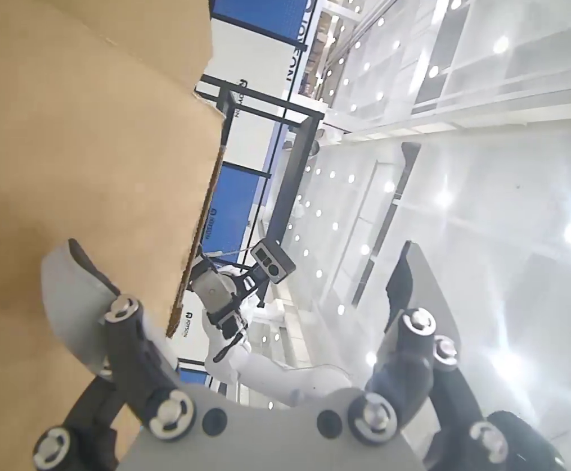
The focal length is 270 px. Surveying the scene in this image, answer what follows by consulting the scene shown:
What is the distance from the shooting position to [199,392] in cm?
6.1

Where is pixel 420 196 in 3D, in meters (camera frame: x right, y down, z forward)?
(2.326, -0.664, 4.706)

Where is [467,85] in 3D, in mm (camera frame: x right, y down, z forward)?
(2692, -2225, 3933)

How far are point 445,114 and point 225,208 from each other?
11.823 feet

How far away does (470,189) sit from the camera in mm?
4128

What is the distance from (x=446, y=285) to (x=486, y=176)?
1.731 m

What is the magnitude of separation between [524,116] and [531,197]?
110.7 cm

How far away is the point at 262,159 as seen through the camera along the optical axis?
3.070m

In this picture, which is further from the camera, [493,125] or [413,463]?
[493,125]

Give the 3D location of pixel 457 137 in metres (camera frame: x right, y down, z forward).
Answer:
(2.769, -1.583, 4.355)

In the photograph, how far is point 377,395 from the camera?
0.062 metres

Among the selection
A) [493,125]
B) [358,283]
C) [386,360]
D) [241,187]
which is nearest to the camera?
[386,360]

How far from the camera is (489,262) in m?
3.802

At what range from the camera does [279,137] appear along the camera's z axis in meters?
3.021

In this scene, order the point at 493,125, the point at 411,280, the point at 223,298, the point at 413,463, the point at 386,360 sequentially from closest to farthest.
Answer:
1. the point at 413,463
2. the point at 386,360
3. the point at 411,280
4. the point at 223,298
5. the point at 493,125

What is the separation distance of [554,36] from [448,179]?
2121 millimetres

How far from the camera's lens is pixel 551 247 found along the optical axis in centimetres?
329.3

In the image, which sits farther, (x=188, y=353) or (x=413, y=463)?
(x=188, y=353)

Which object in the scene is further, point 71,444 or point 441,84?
point 441,84

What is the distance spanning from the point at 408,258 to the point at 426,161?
210.15 inches

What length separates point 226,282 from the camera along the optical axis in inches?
14.87

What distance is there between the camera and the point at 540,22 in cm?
307.1

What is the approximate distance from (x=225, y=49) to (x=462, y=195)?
390.0 cm
